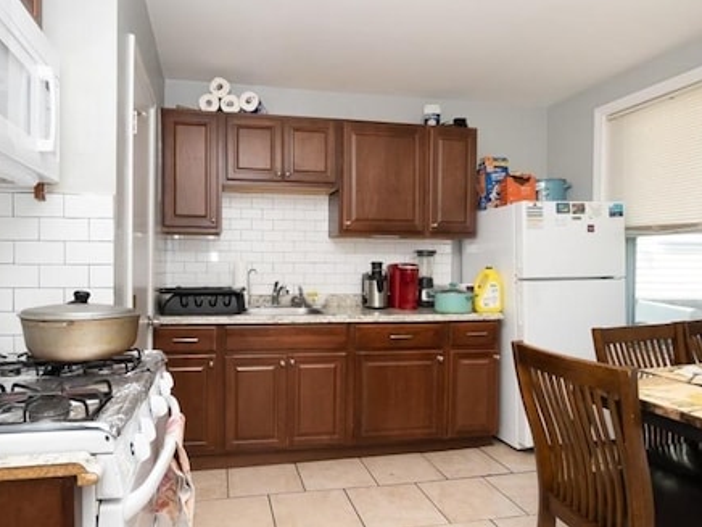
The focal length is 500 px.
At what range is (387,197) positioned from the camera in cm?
330

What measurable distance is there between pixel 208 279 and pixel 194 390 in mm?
843

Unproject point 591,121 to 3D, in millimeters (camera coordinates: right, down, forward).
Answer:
(1693, -999, 3616)

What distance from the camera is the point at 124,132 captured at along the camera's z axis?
1.87m

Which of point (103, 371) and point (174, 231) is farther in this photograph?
point (174, 231)

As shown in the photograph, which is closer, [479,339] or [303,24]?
[303,24]

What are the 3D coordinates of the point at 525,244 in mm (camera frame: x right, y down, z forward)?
(1047, -115, 3064)

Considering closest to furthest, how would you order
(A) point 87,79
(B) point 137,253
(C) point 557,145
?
(A) point 87,79, (B) point 137,253, (C) point 557,145

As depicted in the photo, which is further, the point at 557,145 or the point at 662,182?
the point at 557,145

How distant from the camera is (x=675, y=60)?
3003 mm

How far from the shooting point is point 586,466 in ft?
4.71

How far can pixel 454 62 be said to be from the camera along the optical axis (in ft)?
10.3

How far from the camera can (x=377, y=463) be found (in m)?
2.96

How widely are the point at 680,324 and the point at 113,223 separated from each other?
231 cm

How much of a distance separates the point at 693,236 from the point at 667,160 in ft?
1.59

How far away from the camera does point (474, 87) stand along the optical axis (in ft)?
11.9

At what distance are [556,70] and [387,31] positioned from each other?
4.23 feet

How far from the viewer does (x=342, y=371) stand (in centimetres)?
297

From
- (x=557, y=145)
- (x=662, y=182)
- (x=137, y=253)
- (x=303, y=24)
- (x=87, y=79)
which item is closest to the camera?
(x=87, y=79)

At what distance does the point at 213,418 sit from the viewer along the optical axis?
9.12 feet

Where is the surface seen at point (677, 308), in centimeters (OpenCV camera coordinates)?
(196, 27, 310)

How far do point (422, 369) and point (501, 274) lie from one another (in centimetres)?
79

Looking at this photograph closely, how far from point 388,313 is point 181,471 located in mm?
1975
